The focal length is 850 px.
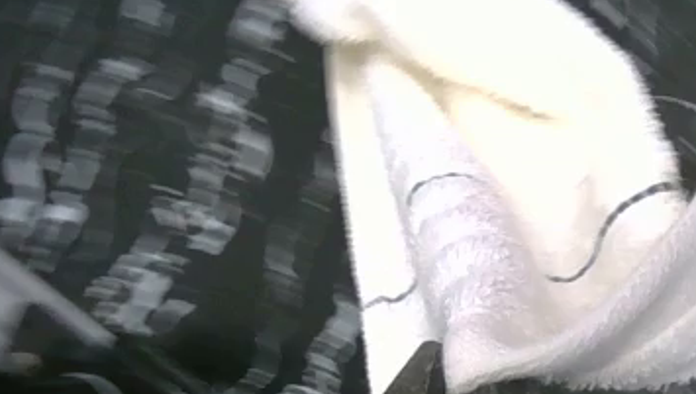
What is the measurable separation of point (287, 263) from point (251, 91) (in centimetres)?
10.4

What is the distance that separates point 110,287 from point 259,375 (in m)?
0.125

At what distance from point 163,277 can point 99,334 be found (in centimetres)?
6.3

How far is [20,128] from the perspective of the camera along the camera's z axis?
0.620m

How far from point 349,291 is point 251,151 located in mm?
105

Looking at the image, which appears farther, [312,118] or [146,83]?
[146,83]

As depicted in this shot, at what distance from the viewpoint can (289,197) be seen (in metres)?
0.497

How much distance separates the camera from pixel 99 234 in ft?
1.880

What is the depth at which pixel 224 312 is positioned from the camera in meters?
0.514

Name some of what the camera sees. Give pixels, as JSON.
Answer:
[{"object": "towel", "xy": [538, 193]}]

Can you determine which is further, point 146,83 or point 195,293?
point 146,83

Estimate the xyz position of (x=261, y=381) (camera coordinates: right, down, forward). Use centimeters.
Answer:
(-4.7, 10.5, 49.5)

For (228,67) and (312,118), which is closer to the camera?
(312,118)

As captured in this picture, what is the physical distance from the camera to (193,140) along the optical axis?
539 mm

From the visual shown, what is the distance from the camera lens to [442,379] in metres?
0.129

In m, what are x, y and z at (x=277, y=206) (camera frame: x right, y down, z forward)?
(-0.038, 0.006, 0.501)

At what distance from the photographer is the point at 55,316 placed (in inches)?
23.11

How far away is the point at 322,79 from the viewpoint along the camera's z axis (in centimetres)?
49.3
